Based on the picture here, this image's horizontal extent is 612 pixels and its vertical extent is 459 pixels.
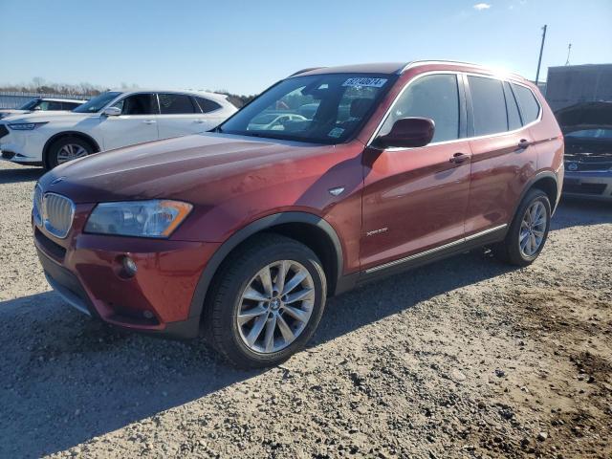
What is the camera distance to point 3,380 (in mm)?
2672

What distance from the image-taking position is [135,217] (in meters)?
2.40

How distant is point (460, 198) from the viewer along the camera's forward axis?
3691mm

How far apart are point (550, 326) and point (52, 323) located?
3613 millimetres

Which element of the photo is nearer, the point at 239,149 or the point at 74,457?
the point at 74,457

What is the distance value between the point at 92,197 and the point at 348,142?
1.57m

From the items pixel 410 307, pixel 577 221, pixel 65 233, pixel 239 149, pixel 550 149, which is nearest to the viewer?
pixel 65 233

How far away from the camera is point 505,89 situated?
14.3 feet

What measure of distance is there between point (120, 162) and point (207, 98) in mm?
7202

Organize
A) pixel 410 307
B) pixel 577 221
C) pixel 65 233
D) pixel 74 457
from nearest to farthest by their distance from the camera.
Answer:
pixel 74 457 → pixel 65 233 → pixel 410 307 → pixel 577 221

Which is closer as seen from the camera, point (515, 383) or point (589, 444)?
point (589, 444)

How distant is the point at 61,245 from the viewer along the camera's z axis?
103 inches

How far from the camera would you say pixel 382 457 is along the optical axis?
2191 millimetres

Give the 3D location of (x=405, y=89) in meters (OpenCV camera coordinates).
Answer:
(0.72, -1.01, 3.39)

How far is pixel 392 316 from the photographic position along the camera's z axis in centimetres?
362

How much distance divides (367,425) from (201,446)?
828 mm

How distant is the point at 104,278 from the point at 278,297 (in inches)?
38.1

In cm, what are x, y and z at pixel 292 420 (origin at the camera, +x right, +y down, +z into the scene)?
(-7, 99, 243)

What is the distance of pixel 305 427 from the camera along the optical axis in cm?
237

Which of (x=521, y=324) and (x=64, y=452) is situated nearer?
(x=64, y=452)

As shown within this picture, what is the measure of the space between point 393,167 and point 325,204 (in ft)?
2.10

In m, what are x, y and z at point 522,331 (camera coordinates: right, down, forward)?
(1.59, 0.75, 3.45)

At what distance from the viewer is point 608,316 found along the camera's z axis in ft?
12.3
